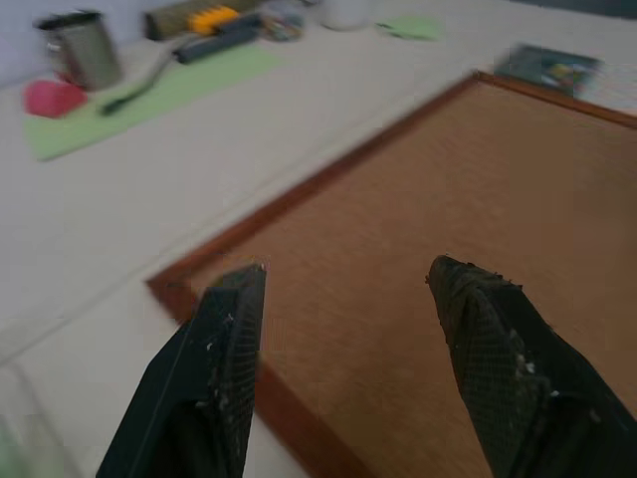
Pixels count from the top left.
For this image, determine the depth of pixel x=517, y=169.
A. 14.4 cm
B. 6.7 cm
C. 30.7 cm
C

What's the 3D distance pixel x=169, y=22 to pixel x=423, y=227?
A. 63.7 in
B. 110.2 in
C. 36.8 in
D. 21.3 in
D

